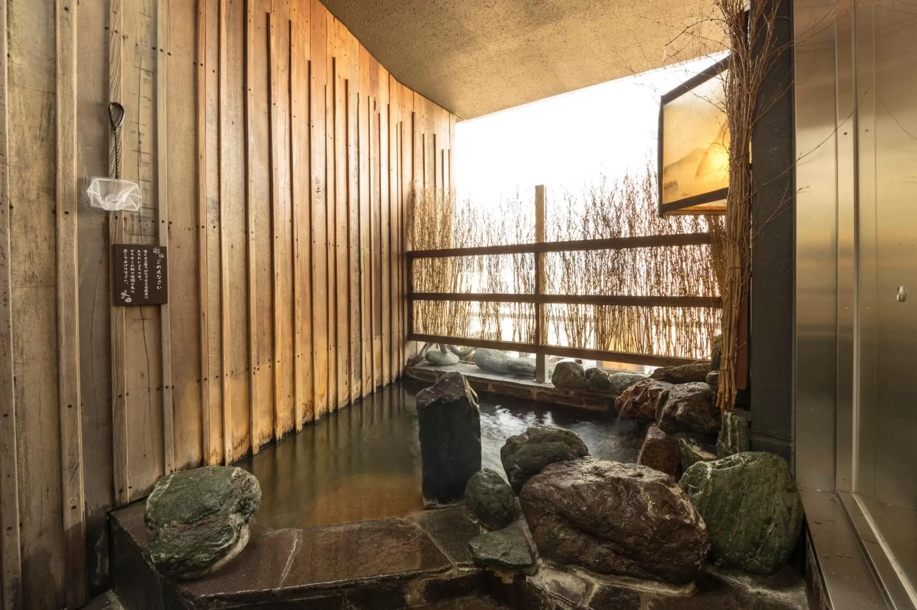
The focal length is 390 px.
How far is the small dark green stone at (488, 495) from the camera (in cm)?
189.0
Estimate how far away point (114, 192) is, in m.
2.025
